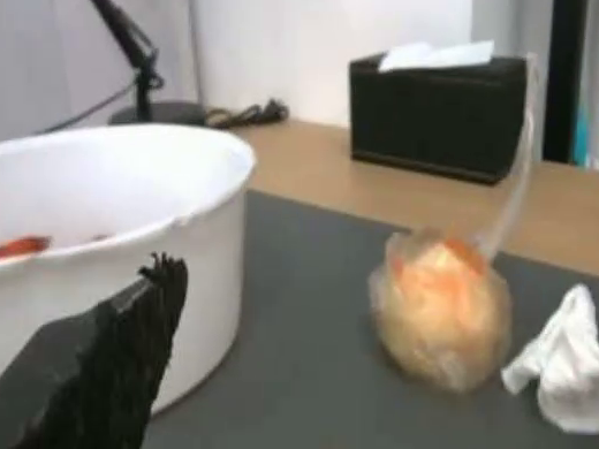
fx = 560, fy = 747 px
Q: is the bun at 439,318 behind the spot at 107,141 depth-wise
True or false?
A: False
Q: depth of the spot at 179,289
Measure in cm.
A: 12.7 cm
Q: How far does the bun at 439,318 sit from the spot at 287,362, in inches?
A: 4.1 in
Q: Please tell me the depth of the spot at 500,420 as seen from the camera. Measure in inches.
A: 11.8 in
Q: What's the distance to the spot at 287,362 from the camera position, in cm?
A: 36.8 cm
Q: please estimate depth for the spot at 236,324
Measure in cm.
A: 39.5 cm
